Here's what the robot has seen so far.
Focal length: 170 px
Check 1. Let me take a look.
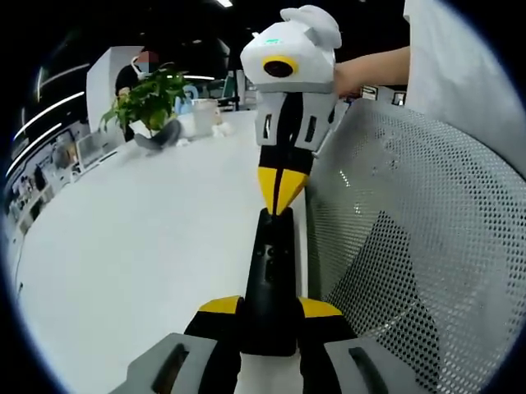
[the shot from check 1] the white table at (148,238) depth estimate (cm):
17.4
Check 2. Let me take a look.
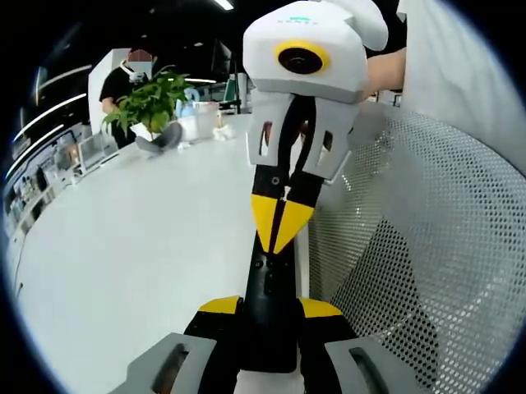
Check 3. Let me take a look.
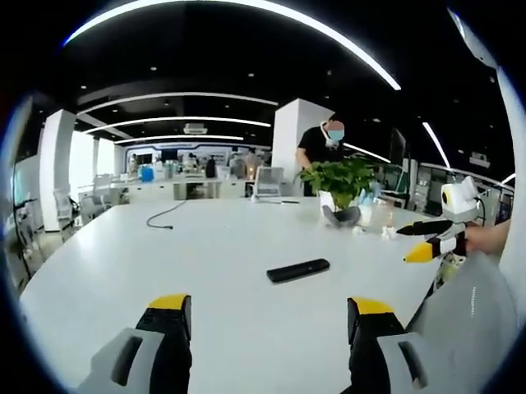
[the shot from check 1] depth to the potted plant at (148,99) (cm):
37.5
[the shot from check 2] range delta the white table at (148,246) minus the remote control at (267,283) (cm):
4.1
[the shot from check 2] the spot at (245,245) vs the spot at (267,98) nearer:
spot at (267,98)
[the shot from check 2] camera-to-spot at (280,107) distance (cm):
10.9
